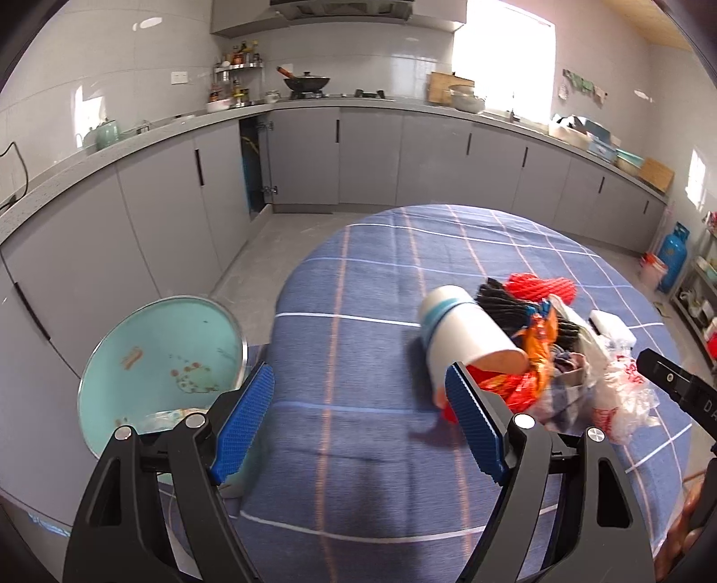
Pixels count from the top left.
<question>How far away does the teal bin at (161, 359) sit from the point where this was shot? A rough figure will do.</question>
<answer>approx. 311 mm</answer>
<question>Find the distance between the surface at (386, 334) and the camera. A rough figure will do.</question>
<answer>approx. 240 mm</answer>
<question>How far away from the viewer does the tipped white paper cup at (466, 337) sit? A rough figure will do.</question>
<answer>approx. 172 mm</answer>
